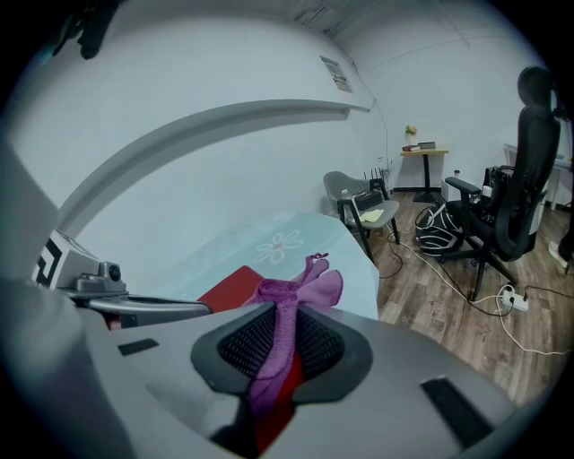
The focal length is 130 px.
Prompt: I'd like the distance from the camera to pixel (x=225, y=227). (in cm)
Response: Somewhere near 86.5cm.

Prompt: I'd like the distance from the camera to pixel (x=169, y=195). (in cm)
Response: Somewhere near 64.5cm.

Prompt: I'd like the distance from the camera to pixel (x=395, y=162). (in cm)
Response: Somewhere near 160.4cm.

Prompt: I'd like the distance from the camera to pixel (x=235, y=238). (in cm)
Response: Somewhere near 62.2cm.

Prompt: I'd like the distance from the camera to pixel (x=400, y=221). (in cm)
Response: Somewhere near 125.0cm.

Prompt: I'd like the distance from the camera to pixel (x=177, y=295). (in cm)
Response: Somewhere near 35.9cm.

